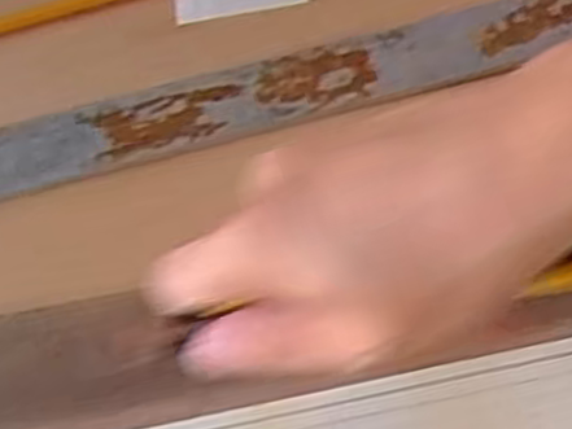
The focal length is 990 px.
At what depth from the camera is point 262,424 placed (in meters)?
0.370

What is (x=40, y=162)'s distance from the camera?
443mm

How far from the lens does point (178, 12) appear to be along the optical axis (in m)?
0.482

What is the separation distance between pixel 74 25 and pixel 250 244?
24.6 centimetres

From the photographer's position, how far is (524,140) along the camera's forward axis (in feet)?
0.844

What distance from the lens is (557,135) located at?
254 millimetres

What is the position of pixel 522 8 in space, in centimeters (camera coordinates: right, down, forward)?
(11.2, -9.8, 46.4)

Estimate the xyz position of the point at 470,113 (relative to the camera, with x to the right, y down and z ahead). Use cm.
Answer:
(5.0, -2.8, 27.0)

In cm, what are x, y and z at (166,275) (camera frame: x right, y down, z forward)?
(-3.6, 1.8, 30.6)

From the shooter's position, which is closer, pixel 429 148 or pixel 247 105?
pixel 429 148

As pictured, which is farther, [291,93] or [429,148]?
[291,93]

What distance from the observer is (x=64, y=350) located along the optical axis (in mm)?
397

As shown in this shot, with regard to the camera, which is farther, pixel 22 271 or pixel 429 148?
pixel 22 271

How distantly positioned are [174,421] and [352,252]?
0.137 meters

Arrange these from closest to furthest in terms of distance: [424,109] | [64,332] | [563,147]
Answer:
[563,147] < [424,109] < [64,332]

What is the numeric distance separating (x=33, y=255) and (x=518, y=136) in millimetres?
238

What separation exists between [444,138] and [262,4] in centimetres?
23.8

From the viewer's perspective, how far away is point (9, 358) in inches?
15.67

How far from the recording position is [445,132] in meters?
0.268

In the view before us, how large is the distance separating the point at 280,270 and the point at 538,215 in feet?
0.237

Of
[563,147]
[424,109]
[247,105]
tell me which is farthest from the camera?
[247,105]

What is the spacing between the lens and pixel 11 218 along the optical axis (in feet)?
1.422

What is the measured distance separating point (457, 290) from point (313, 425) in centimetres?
12.3
